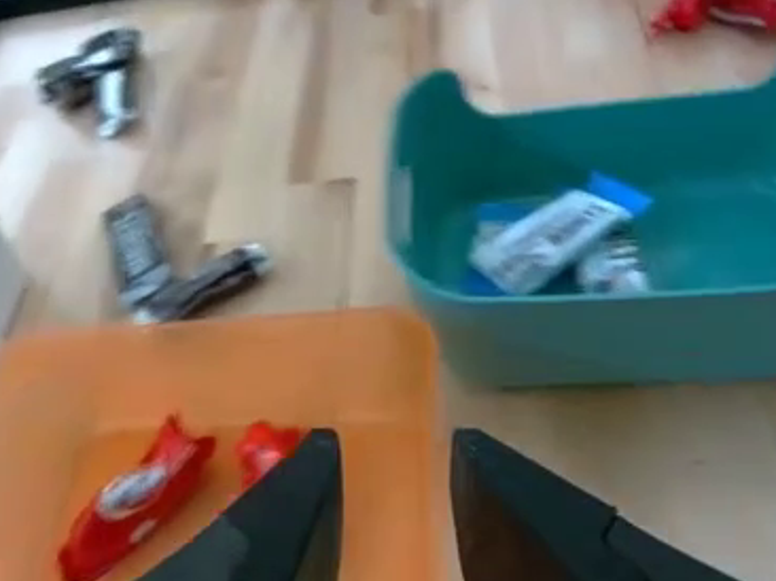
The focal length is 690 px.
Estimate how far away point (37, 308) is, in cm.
38.8
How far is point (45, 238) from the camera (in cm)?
42.6
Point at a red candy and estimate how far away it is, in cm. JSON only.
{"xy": [147, 493], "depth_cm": 27.4}
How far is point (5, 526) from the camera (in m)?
0.276
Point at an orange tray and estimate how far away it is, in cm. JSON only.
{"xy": [77, 393], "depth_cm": 30.6}
